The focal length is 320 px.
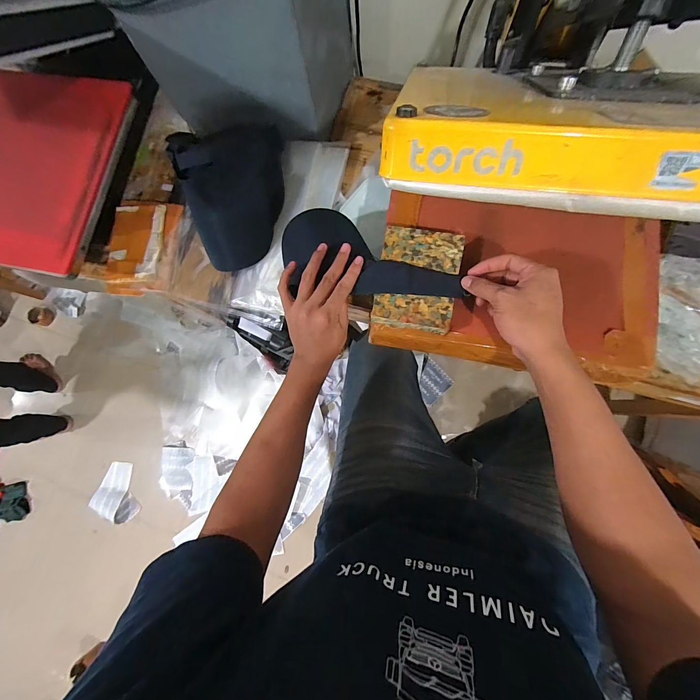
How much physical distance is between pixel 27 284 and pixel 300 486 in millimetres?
1423

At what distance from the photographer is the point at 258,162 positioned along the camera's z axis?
1.746 ft

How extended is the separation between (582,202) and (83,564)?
6.800 ft

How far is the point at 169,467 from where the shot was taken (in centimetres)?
129.9

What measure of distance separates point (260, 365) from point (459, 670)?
109.0cm

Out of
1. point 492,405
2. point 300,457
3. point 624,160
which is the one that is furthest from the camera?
point 492,405

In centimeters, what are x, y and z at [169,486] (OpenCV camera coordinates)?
(-73.3, 55.6, 129.1)

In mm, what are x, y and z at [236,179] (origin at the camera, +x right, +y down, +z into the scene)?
(-191, -288, 538)

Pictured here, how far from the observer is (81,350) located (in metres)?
1.388

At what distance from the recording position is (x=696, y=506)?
2.448 feet

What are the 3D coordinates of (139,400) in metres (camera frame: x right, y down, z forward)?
(-0.924, 0.222, 1.396)

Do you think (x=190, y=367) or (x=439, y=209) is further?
(x=190, y=367)

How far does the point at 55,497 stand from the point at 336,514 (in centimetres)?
150.9

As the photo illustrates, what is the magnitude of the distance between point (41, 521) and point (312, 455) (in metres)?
1.205

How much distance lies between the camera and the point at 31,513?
1.335m

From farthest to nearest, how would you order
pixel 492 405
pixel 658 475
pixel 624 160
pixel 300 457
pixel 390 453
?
pixel 492 405, pixel 658 475, pixel 390 453, pixel 300 457, pixel 624 160

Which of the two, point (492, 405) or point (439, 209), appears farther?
point (492, 405)

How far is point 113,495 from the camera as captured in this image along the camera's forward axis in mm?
1286

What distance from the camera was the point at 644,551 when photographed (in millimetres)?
283

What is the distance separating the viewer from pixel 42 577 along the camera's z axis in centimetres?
139.2

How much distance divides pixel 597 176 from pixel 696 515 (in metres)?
0.997

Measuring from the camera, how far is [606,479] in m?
0.307

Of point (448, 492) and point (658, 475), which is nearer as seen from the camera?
point (448, 492)
